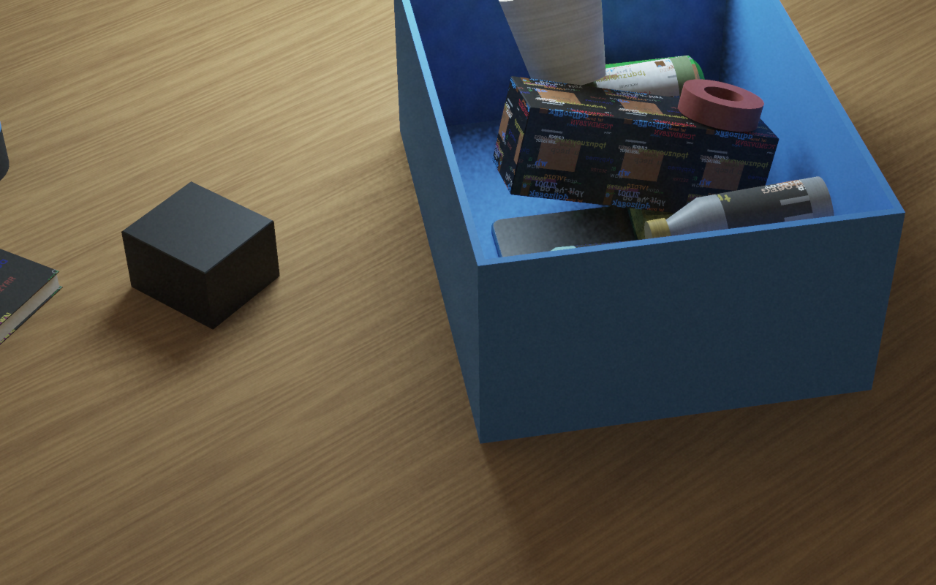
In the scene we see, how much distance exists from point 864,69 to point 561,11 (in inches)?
16.19

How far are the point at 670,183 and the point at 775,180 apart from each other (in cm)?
14.6

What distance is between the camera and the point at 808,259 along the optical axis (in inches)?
48.26

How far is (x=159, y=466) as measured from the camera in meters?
1.275

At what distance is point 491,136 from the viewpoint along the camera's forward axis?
157.2cm

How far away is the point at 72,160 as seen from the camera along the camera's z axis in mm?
1558

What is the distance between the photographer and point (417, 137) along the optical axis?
57.09 inches

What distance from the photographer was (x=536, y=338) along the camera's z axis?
1.229 metres

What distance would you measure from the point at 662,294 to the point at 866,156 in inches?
7.29

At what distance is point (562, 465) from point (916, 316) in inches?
12.82

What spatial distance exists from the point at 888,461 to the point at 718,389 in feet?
0.433

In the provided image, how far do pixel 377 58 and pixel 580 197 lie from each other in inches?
15.32

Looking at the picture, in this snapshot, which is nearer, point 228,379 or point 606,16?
point 228,379

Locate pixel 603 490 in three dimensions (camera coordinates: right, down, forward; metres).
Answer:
(0.097, 0.141, 1.251)

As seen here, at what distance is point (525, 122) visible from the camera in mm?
1325

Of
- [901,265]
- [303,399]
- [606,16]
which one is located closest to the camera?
[303,399]

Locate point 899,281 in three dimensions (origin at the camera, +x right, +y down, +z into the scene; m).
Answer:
(0.348, -0.009, 1.419)

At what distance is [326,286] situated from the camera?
1.424 metres

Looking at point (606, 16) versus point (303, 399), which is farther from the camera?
point (606, 16)

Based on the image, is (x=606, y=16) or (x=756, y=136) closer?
(x=756, y=136)

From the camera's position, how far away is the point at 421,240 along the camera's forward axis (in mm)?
1466

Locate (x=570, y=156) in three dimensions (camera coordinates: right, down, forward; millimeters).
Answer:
(78, -104, 1341)

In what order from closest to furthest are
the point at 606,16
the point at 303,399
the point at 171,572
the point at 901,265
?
the point at 171,572, the point at 303,399, the point at 901,265, the point at 606,16
